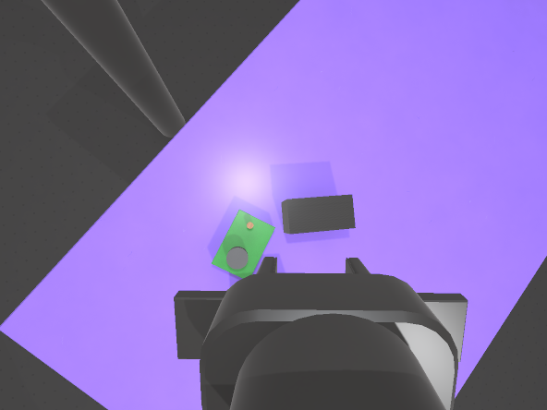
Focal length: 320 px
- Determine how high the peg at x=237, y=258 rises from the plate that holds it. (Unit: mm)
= 19
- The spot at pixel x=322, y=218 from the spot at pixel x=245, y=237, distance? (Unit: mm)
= 102
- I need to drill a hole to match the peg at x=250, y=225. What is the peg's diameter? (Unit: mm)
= 8
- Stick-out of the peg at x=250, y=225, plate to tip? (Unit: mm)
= 13
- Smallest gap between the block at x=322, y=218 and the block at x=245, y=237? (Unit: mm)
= 13
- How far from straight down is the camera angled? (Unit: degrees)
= 6
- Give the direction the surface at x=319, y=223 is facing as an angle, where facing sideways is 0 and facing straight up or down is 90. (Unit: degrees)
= 90
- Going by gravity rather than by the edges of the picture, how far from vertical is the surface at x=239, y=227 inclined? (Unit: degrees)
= 90
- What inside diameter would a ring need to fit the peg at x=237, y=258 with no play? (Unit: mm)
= 26
